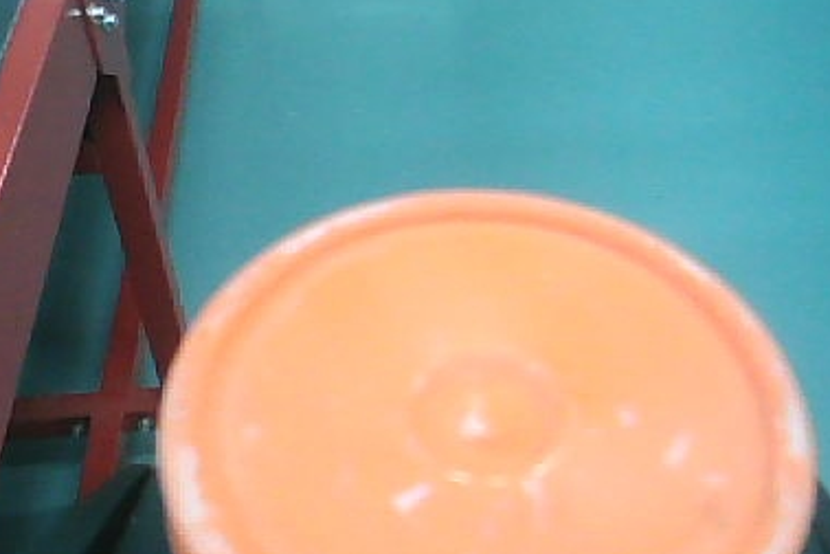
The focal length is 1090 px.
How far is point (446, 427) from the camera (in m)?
0.086
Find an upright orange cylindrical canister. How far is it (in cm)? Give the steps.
Pixel: (481, 458)
Edges: (163, 494), (813, 494)
Size in pixels = 813 − 163 = 650 px
True size ≈ 4.8 cm
Depth = focal length × true size / size in pixels = 1090 × 4.8 / 650 = 8.0 cm
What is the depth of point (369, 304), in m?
0.093
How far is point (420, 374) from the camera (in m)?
0.089
